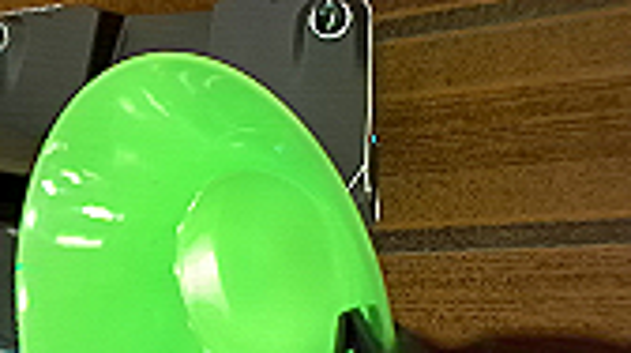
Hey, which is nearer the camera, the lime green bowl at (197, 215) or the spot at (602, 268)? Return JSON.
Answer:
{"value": "lime green bowl at (197, 215)"}
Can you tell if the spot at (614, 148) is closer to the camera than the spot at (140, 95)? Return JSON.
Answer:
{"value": false}
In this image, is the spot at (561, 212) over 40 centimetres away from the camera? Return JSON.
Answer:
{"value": true}
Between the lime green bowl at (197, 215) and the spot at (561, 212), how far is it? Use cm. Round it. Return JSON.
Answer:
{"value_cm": 69}
